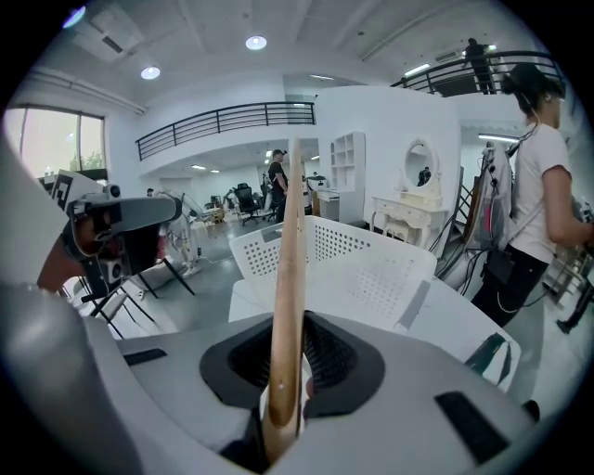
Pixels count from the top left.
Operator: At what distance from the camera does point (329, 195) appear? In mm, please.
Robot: I'd say 2597 millimeters.
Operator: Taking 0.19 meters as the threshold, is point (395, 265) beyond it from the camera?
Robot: yes
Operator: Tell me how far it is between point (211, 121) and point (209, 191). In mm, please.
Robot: My estimate is 3480 millimeters.
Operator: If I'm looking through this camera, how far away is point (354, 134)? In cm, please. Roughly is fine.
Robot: I'd estimate 212 centimeters.
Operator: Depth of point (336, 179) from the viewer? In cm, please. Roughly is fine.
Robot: Point (336, 179) sits about 316 centimeters away.
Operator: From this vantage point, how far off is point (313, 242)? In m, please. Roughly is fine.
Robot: It's roughly 0.45 meters from the lens.
